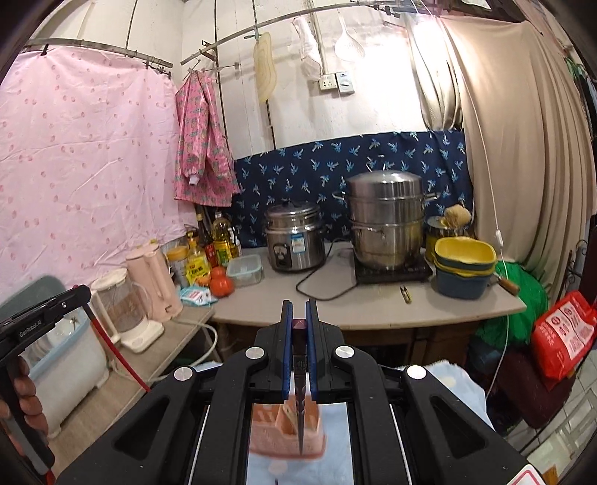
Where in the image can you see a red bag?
[559, 332]

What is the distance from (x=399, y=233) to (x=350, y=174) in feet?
1.456

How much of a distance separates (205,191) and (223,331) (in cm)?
70.7

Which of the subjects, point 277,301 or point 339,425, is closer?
point 339,425

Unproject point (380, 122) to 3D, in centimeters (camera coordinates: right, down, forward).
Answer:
(40.4, -65.2, 99.2)

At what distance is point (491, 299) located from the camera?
0.549 metres

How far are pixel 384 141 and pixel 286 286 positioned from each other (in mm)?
774

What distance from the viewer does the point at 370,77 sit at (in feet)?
2.960

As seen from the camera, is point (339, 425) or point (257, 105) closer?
point (339, 425)

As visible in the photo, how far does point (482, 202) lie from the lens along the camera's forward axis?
2.449 feet

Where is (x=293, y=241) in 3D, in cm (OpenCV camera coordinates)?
(-2.5, -3.4, 89.5)

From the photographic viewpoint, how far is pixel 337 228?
3.855ft

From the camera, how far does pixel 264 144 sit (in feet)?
3.808

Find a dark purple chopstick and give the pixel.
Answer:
(299,403)

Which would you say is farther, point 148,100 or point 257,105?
point 257,105

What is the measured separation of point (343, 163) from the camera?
3.298 feet

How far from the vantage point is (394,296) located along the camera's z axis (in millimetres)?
693

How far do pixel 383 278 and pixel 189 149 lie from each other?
997 mm

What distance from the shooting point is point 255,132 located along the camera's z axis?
3.751ft
